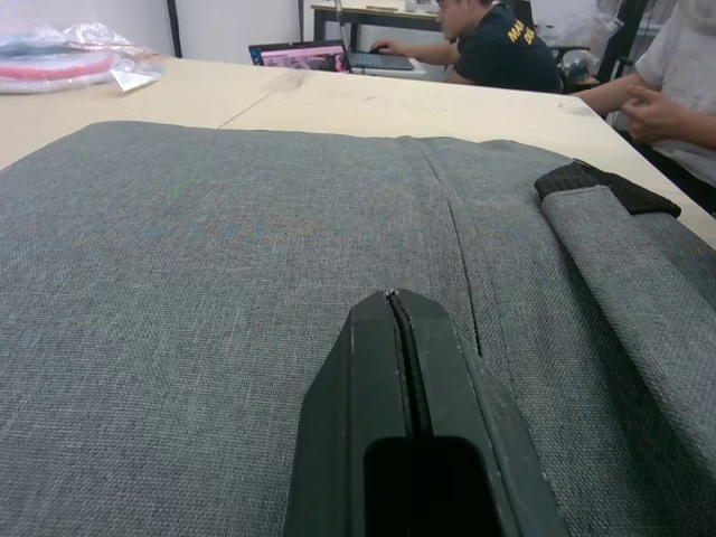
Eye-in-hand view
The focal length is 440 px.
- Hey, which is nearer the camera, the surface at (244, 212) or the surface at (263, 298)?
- The surface at (263, 298) is in front.
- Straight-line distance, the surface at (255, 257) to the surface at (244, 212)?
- Straight line: 31 mm.
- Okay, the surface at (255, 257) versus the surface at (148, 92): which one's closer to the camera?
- The surface at (255, 257), I think.
